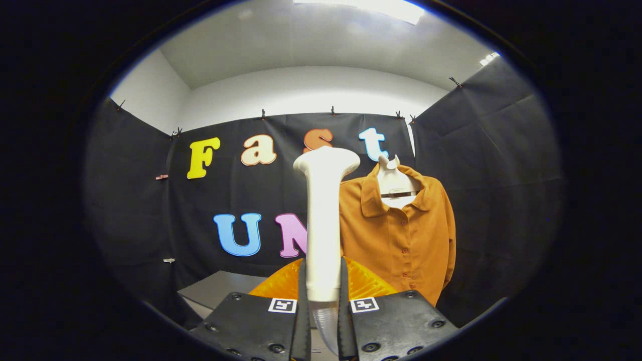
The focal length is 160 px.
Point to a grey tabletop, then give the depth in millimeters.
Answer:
(216, 291), 368 millimeters

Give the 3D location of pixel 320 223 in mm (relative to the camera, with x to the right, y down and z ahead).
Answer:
(-3, 36, 136)

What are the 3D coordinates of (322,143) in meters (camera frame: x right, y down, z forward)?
(-0.012, -0.336, 1.059)

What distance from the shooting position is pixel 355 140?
110.5 cm

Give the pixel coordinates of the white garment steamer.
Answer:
[323,220]

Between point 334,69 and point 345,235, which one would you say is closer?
point 345,235

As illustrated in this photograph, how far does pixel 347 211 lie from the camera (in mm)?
433

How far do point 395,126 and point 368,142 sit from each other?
36.6 centimetres

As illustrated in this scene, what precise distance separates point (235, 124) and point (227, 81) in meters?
0.781

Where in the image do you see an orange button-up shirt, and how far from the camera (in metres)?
(401,235), 0.411 metres

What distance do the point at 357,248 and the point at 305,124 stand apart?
0.980 m

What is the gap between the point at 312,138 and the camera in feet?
3.457

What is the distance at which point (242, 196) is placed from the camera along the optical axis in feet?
2.986

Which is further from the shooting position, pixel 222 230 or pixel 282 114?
pixel 282 114

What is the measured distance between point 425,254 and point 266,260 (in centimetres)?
85.3

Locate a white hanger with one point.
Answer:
[395,183]

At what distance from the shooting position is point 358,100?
3.954ft

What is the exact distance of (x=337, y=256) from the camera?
12.3 centimetres

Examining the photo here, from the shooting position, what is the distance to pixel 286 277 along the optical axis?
9.8cm

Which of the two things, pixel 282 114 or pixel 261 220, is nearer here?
pixel 261 220

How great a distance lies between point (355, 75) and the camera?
4.196 ft
